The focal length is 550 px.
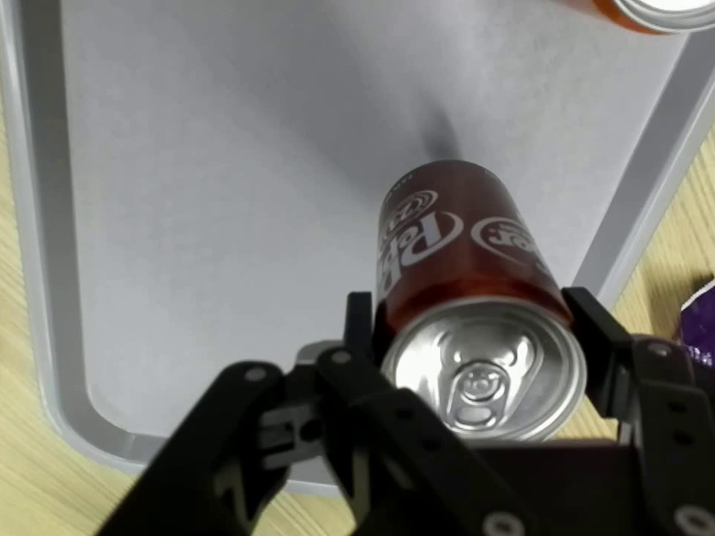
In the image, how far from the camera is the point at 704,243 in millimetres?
290

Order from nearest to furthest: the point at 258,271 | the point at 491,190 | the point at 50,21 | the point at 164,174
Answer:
the point at 491,190, the point at 50,21, the point at 164,174, the point at 258,271

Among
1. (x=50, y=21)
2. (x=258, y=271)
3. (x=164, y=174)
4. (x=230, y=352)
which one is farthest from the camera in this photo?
(x=230, y=352)

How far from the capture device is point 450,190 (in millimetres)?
184

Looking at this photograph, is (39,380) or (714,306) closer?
(714,306)

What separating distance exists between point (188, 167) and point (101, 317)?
0.111 m

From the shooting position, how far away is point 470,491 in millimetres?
76

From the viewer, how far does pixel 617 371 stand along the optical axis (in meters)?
0.130

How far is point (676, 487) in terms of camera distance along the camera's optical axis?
76mm

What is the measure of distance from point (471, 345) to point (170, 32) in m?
0.190

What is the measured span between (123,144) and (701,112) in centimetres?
26.8

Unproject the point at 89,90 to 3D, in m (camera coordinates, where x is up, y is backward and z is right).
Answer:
(0.081, -0.250, -0.122)

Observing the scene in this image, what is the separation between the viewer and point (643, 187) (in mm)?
266

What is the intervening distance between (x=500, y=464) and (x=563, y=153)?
207 millimetres

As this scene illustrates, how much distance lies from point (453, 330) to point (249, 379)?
0.178ft

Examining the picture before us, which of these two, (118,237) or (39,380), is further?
(39,380)

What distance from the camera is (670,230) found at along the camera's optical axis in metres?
0.286

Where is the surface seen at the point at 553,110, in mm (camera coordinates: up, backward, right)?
(74, -253, 92)

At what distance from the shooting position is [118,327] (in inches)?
12.56

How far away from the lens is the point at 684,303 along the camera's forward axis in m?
0.308

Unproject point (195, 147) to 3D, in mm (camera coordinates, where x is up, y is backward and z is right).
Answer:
(58, -264, -78)

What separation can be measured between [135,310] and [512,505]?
281 mm

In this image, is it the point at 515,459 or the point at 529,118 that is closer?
the point at 515,459
